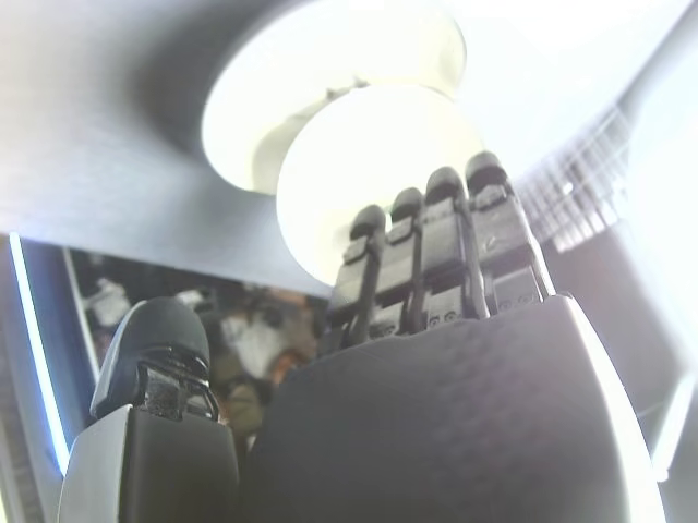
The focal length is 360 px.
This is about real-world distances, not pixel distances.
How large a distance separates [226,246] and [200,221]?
0.075 meters

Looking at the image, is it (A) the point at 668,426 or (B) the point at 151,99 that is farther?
(A) the point at 668,426

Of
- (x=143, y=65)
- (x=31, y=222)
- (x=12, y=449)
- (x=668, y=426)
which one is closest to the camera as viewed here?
(x=143, y=65)

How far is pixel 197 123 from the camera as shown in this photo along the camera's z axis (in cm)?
23.5

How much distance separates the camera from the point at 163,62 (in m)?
0.187

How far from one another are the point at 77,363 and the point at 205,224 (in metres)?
0.337

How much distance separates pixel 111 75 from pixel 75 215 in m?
0.137

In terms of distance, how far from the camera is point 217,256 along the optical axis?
17.35 inches

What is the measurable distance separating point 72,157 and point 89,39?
8.7cm

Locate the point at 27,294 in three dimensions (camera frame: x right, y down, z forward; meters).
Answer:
(-0.474, 0.023, 0.482)

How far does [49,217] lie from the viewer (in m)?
0.256

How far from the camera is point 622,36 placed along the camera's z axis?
349 mm

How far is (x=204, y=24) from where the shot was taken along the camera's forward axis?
17.7cm

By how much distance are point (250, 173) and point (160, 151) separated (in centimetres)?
5.9

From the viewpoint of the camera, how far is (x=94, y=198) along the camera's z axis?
0.853 feet

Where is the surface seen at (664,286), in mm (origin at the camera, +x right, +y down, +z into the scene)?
(525, 14, 642)

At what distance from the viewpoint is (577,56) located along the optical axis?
349 millimetres

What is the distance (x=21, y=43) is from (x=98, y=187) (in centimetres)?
11.7

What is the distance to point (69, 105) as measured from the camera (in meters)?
0.186

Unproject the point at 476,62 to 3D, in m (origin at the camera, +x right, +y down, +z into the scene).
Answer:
(0.084, -0.178, 0.295)

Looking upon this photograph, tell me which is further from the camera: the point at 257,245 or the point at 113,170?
the point at 257,245

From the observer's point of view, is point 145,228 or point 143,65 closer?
point 143,65

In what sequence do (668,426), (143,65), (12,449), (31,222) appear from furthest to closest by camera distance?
(668,426)
(12,449)
(31,222)
(143,65)
